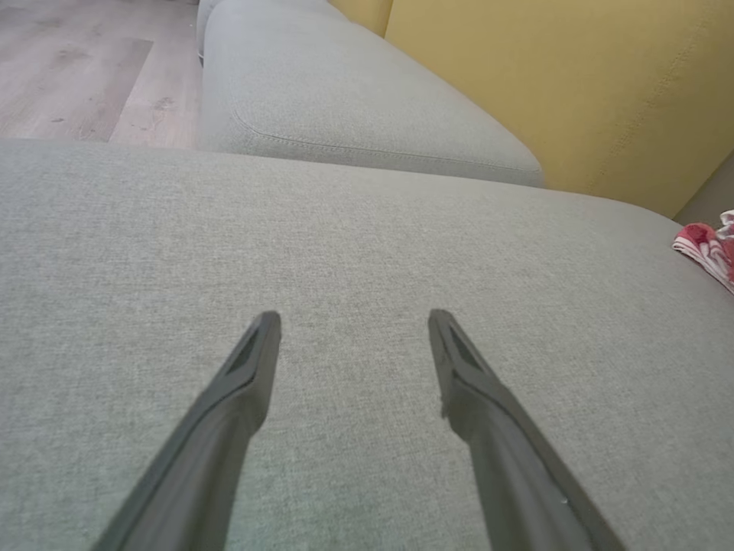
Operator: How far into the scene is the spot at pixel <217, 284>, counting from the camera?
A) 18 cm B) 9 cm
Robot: A)
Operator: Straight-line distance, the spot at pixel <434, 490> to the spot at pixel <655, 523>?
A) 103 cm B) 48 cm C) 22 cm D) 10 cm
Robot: D)
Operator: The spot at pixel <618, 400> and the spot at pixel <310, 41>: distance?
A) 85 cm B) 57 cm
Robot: A)
